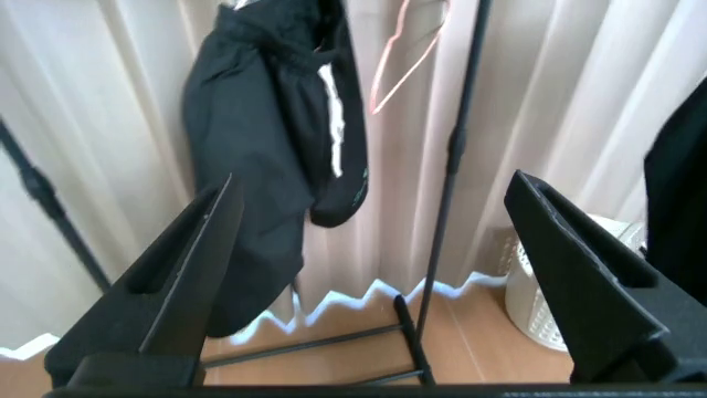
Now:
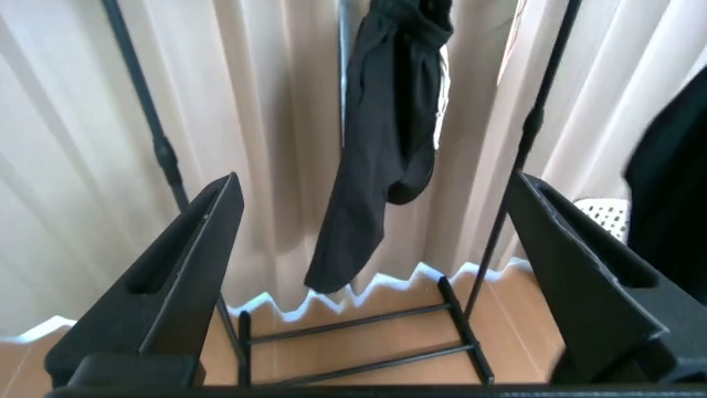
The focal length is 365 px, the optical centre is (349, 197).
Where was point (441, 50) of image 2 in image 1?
[320, 72]
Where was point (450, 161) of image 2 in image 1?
[395, 178]
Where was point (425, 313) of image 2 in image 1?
[378, 334]
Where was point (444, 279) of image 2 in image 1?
[400, 297]
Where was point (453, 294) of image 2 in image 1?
[408, 314]
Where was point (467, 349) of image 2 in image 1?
[418, 374]
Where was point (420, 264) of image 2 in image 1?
[376, 281]
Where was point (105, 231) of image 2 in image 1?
[21, 256]
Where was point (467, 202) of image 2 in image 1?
[414, 220]
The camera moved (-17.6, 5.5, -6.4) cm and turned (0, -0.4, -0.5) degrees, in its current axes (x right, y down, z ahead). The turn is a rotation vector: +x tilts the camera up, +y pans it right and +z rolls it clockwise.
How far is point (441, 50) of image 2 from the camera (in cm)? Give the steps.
In image 1: (320, 72)
Lens distortion: small
With the camera's turn undone = (320, 72) rotated by (0, 0.4, 0.5) degrees = (324, 72)
Shift in x = 324 - 441 = -117 px
Pixels from centre = 324 - 349 = -25 px
Depth = (focal length · move right - pixels from centre · move ahead) / shift = (365 · (-17.6) - (-25) · (-6.4)) / (-117) = (-6424 - 160) / (-117) = -6584 / (-117) = 56.3 cm
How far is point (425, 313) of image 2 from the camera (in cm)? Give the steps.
In image 1: (378, 334)
Lens distortion: small
With the camera's turn undone = (378, 334) rotated by (0, 0.4, 0.5) degrees = (379, 334)
Shift in x = 379 - 425 = -46 px
Pixels from centre = 379 - 349 = 30 px
Depth = (focal length · move right - pixels from centre · move ahead) / shift = (365 · (-17.6) - 30 · (-6.4)) / (-46) = (-6424 - (-192)) / (-46) = -6232 / (-46) = 135.5 cm
